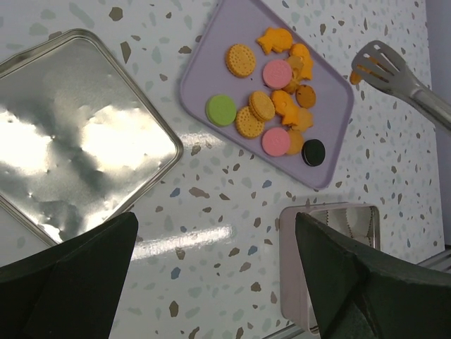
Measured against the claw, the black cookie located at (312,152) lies right.
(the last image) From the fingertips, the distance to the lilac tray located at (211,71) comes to 0.289 m.
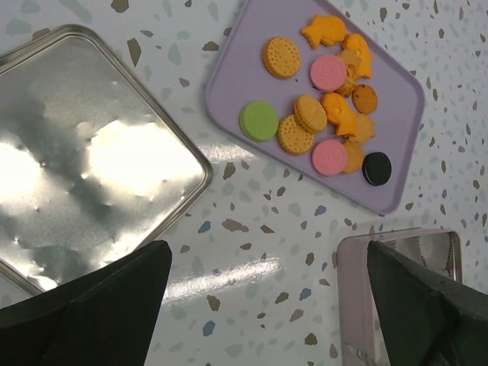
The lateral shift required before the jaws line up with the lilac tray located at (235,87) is 0.046 m to the left.
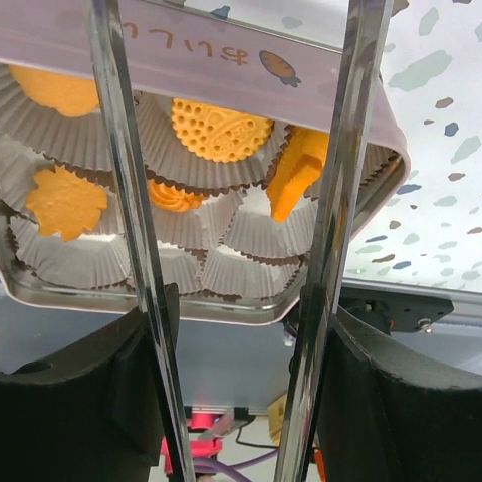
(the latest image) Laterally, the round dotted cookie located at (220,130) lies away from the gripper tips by 0.009 m to the left.
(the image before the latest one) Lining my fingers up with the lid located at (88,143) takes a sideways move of 0.166 m to the left.
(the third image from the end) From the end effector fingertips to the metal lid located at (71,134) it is 0.234 m.
